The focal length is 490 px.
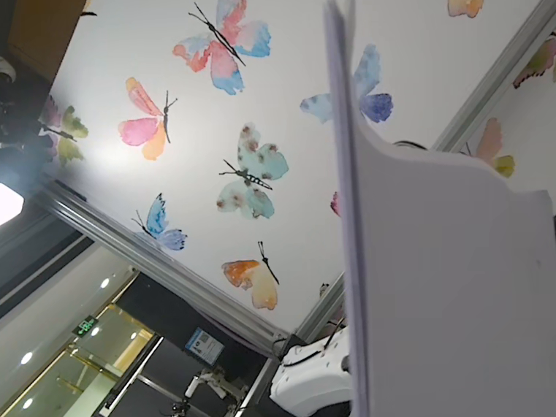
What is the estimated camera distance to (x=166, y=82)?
0.80 meters

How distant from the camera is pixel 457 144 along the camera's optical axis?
67.3 cm

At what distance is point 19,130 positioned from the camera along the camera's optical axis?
820 millimetres

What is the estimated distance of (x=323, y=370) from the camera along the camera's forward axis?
437mm

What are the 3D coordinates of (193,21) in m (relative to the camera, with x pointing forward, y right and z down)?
(0.763, -0.113, -0.252)

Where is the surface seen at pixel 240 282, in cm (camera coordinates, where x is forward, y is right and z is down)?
(88.3, -5.8, 12.6)

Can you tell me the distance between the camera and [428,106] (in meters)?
0.70

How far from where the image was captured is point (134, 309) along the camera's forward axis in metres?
0.99

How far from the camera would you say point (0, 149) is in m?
0.81

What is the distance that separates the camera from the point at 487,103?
2.036 feet

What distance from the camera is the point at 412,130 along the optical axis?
0.72m

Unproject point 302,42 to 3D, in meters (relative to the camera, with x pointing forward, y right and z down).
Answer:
(0.728, 0.043, -0.221)
